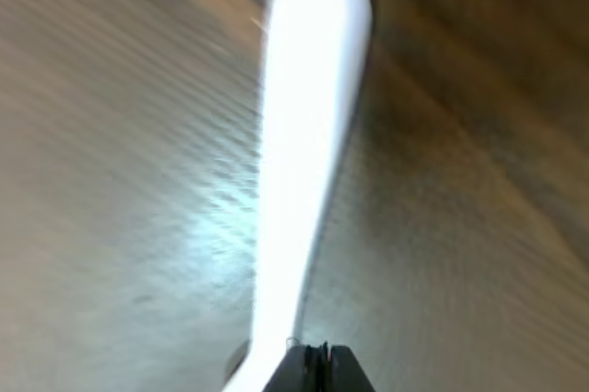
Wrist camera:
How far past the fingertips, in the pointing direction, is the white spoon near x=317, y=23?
51mm
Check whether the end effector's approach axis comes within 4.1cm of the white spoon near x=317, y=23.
No
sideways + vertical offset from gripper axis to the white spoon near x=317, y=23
Right by 2mm / up by 57mm
